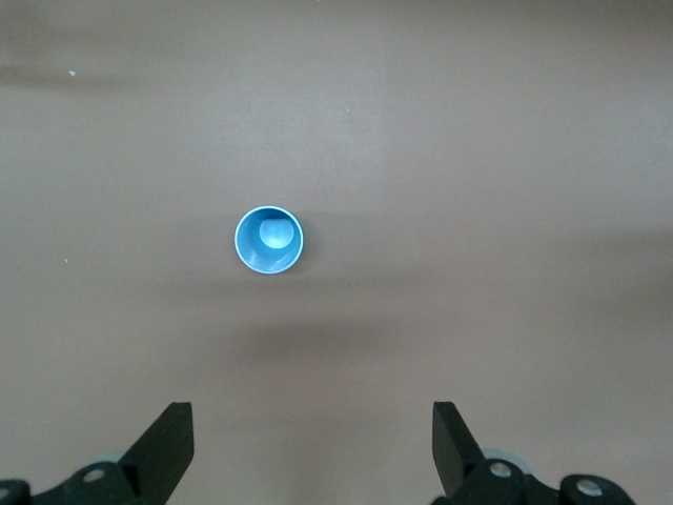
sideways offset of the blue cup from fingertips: left by 88 mm
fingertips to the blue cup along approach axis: 413 mm
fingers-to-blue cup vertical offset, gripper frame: up by 55 mm
